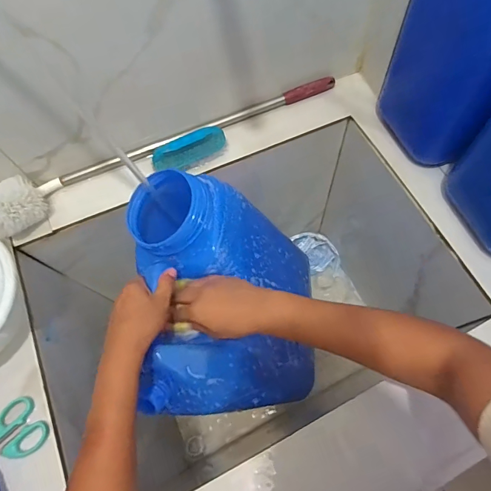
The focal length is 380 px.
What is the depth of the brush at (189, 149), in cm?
60.5
